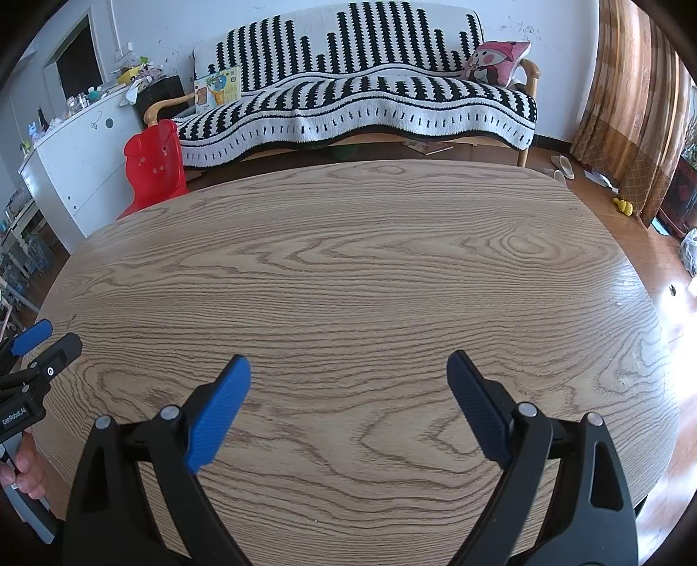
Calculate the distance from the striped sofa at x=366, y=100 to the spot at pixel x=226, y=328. roughly 852 mm
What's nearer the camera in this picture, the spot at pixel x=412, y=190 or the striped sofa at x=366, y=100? the spot at pixel x=412, y=190
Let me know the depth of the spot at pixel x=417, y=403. roughly 174 mm
